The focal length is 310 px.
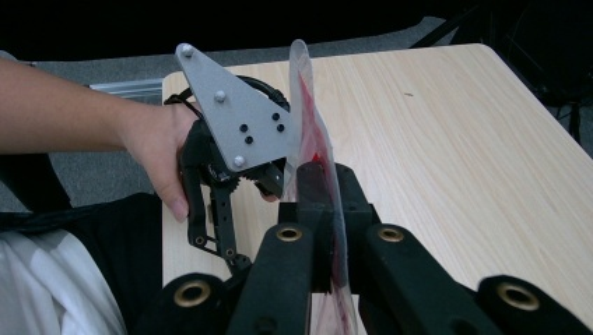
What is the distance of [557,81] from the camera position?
128.9 cm

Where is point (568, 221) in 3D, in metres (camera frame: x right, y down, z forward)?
(0.344, 0.069, 0.381)

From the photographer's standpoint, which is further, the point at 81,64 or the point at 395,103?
the point at 81,64

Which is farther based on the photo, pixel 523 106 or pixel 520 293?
pixel 523 106

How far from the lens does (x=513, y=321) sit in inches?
1.95

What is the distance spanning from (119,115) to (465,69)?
21.25 inches

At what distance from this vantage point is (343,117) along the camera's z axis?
1.481 feet

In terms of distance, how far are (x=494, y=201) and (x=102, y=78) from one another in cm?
145.1

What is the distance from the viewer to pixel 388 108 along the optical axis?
468mm

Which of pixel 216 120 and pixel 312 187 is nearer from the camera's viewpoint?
pixel 312 187

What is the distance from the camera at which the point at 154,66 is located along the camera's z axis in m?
1.340

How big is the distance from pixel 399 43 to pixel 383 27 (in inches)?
10.38

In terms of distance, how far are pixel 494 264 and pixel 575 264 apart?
0.321 ft

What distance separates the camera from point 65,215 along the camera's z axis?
16.65 inches

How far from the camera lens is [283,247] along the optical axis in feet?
0.218

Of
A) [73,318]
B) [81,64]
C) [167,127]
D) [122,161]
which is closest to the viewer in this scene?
[167,127]

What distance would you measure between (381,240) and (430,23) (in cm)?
193.0

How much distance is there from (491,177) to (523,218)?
2.45 inches

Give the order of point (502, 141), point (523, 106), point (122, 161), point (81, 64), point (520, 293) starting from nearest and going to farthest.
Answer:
point (520, 293) < point (502, 141) < point (523, 106) < point (122, 161) < point (81, 64)

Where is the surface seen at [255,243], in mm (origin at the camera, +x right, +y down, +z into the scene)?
(-46, 86, 340)

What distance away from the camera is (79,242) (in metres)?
0.380

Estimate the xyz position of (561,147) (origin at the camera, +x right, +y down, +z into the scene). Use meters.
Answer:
(0.393, -0.030, 0.447)

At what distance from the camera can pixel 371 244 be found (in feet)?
0.226
